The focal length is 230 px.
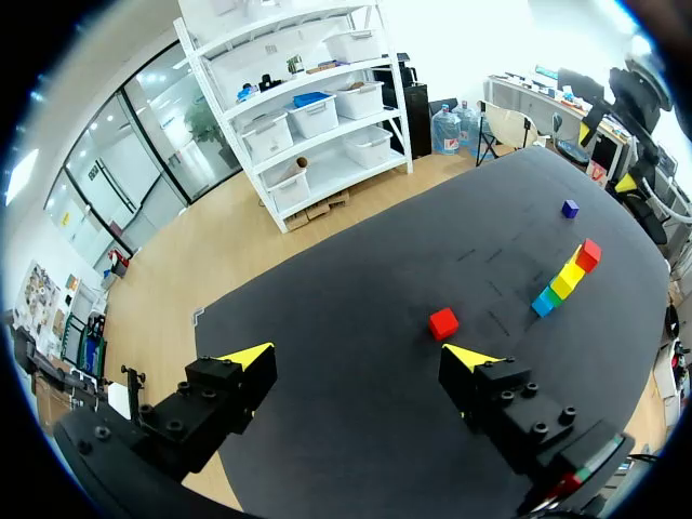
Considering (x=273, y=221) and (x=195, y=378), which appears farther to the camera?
(x=273, y=221)

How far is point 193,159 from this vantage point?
2.091 meters

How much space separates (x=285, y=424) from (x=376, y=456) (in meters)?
0.134

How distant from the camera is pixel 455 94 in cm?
172.4

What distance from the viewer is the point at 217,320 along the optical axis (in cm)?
38.4

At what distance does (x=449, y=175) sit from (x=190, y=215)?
2.819 meters

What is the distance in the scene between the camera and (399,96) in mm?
1202

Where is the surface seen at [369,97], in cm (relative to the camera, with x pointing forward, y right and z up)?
(116.6, 8.2, 105.7)

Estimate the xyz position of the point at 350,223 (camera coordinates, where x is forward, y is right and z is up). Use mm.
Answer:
(1505, -37, 273)

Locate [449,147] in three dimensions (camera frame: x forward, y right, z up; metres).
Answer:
(1.715, 0.824, 1.036)

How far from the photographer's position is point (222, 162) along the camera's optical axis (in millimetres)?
2341

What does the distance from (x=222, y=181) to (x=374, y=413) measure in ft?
10.308

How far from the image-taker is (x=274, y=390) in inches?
11.32

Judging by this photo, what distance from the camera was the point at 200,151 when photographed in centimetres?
208.2

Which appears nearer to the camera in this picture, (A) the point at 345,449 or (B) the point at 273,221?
(A) the point at 345,449

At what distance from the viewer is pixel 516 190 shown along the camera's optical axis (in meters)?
0.423

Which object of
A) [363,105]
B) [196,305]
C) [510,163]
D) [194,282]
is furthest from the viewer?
[194,282]

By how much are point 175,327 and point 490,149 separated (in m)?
2.805

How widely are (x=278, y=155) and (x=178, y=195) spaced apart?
2107mm

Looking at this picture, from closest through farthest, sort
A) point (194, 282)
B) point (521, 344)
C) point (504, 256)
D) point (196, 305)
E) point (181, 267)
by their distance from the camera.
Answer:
point (521, 344) → point (504, 256) → point (196, 305) → point (194, 282) → point (181, 267)

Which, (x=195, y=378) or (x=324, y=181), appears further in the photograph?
(x=324, y=181)

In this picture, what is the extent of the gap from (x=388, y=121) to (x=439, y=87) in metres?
0.879

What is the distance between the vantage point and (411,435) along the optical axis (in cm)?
22.1
